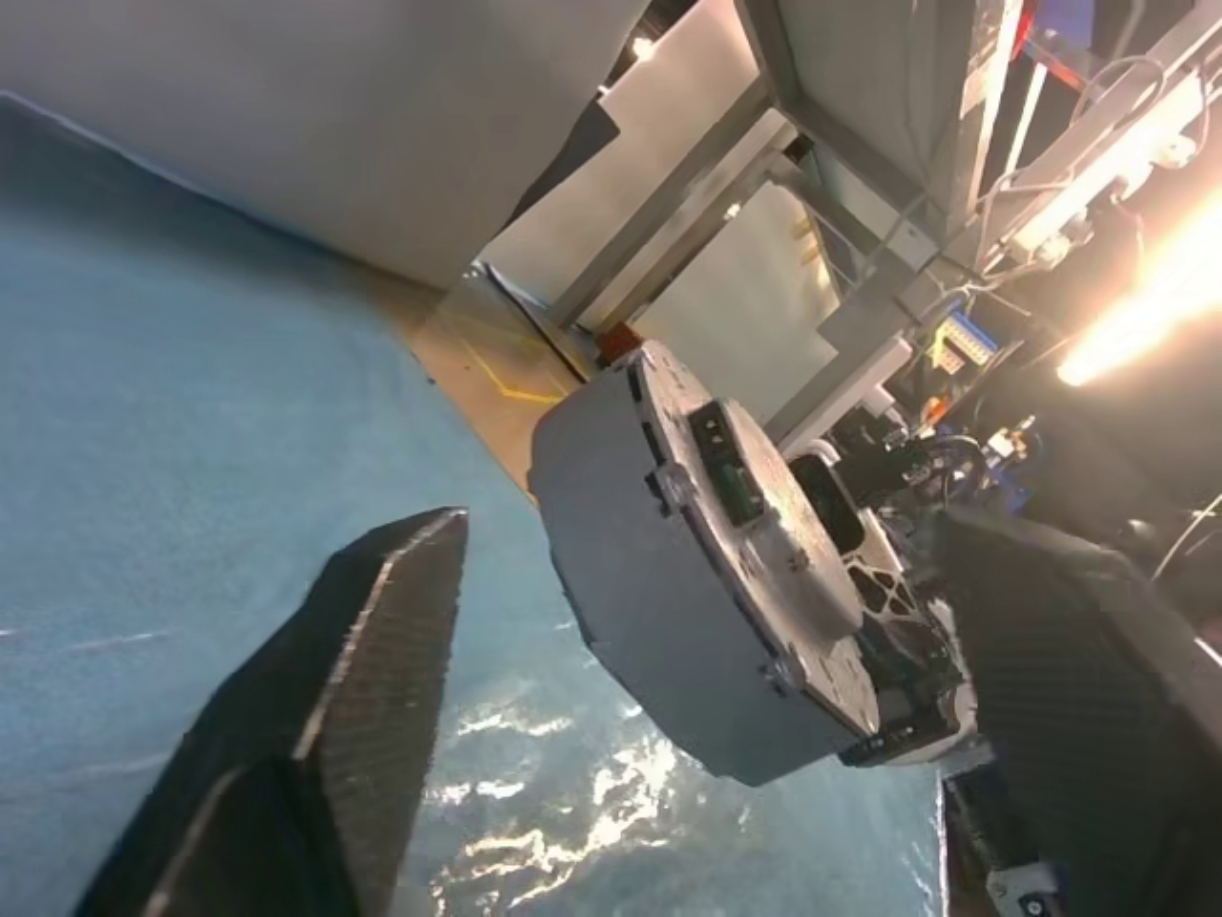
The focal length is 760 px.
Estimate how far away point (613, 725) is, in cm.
36.4
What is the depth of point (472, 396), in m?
0.57
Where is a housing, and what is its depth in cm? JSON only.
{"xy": [709, 572], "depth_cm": 11.3}
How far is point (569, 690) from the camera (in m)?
0.36
